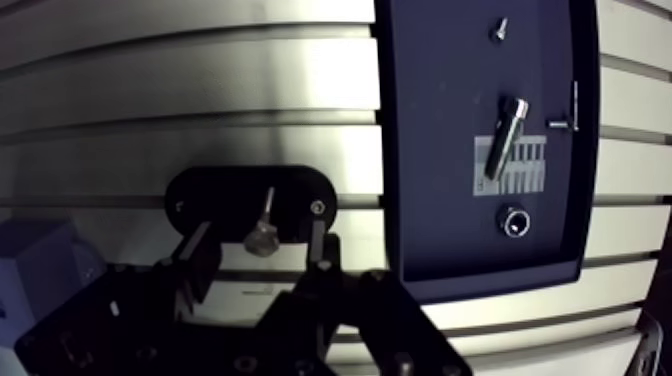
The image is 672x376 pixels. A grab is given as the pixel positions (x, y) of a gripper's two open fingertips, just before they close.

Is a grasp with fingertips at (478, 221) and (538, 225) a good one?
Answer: Yes

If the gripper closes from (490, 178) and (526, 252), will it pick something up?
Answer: No

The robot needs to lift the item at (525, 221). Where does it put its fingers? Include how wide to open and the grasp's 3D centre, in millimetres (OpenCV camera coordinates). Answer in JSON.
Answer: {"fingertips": [[492, 243], [529, 193]], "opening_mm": 39, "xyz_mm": [111, 13, 220]}

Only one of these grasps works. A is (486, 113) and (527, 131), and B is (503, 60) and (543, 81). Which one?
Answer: A

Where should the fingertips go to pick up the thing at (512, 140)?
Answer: [[463, 123], [541, 150]]

